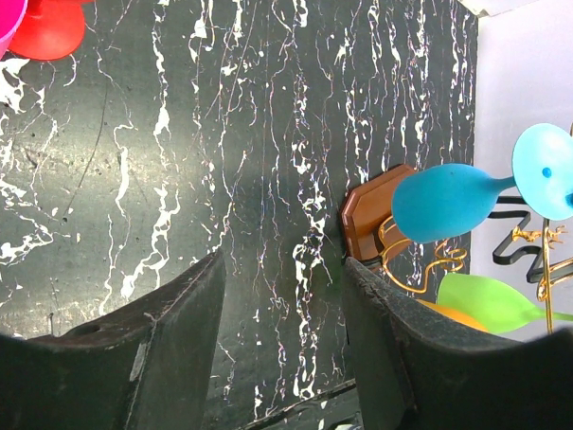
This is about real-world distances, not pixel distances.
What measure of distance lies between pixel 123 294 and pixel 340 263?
303mm

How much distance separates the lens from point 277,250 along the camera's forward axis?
464 millimetres

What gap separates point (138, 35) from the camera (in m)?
0.34

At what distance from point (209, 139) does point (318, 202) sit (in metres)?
0.18

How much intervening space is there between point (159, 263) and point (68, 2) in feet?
0.75

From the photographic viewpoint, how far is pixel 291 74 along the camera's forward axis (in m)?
0.47

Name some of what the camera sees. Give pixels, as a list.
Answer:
- rack (435, 261)

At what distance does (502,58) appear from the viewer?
83.3 cm

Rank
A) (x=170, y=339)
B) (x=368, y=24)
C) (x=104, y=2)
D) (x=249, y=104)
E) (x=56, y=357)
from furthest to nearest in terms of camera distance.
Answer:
(x=368, y=24)
(x=249, y=104)
(x=104, y=2)
(x=170, y=339)
(x=56, y=357)

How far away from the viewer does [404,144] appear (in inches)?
25.31

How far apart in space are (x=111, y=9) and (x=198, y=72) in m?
0.09

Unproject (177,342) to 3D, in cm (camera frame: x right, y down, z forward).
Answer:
(-2.6, 3.0, 8.7)

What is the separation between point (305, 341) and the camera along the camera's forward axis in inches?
19.67

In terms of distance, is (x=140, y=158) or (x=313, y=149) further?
(x=313, y=149)

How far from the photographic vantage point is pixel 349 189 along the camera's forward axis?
549 mm

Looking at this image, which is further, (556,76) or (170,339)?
(556,76)

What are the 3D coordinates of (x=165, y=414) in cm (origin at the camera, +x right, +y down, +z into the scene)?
(-2.6, 4.3, 7.9)

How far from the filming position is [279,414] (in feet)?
1.56
